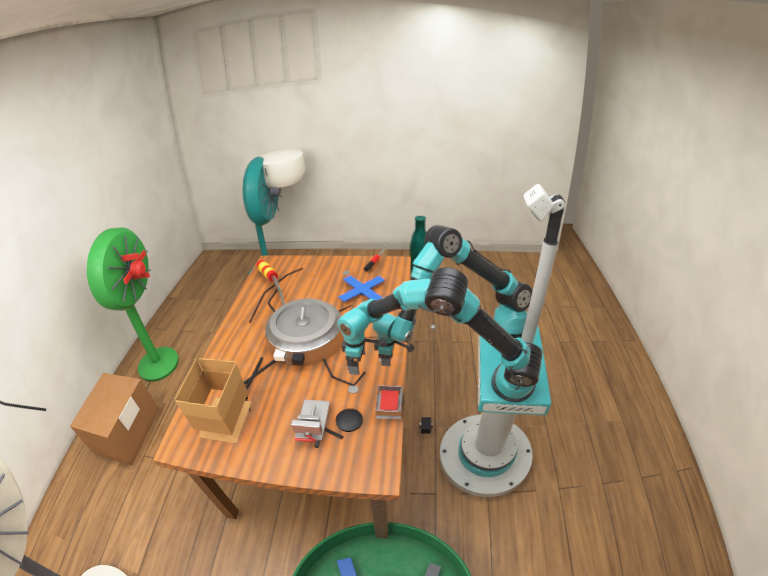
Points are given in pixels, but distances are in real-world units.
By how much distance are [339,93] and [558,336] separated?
2.694 metres

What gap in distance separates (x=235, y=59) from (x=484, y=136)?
7.592ft

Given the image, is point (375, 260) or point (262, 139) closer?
point (375, 260)

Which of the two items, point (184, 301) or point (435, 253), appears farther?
point (184, 301)

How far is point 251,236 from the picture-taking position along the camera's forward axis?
4.040 metres

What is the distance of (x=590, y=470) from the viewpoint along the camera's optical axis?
1.942 m

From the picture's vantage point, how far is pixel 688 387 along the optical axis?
205.9 cm

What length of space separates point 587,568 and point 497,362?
1238 millimetres

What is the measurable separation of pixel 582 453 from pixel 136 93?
4.307 m

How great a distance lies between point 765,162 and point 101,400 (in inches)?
161.89

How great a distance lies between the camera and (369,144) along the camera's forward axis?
3387mm

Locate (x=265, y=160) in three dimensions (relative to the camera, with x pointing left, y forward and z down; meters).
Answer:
(0.975, 3.066, -1.049)

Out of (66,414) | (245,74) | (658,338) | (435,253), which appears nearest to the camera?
(435,253)

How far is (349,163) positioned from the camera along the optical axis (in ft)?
11.506

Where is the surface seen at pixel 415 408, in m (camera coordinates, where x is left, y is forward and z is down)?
(-0.198, 2.419, 0.757)

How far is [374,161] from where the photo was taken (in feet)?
11.418

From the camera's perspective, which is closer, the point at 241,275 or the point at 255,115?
the point at 255,115

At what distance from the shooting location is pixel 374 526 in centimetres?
162.3

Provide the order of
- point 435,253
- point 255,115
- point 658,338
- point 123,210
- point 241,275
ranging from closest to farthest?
point 435,253
point 658,338
point 123,210
point 255,115
point 241,275

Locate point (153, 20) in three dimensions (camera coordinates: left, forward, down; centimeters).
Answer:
(211.9, 264.7, -246.0)

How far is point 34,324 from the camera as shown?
1.844 metres

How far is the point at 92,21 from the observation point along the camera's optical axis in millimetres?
1919

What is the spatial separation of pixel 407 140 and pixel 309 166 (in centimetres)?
93.9
